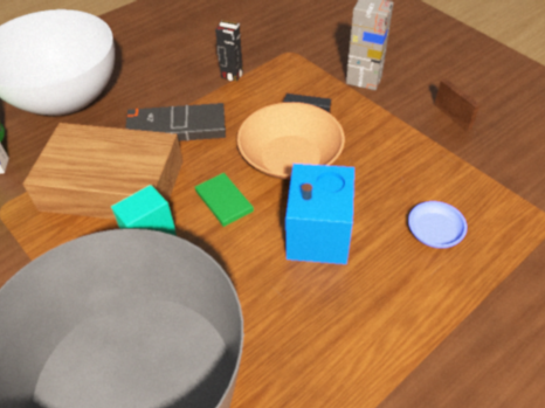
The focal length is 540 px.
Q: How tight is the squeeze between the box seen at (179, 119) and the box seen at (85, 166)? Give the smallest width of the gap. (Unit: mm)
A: 17
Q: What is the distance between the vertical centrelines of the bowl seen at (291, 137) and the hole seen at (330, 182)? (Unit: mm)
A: 100
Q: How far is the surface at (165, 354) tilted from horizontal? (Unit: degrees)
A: 0
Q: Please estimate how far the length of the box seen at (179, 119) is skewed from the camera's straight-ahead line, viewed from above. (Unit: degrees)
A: 87
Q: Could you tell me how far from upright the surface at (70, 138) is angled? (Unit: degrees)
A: 90
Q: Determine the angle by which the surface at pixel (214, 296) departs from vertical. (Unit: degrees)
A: 9
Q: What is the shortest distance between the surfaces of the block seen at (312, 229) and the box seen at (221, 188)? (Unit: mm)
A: 39
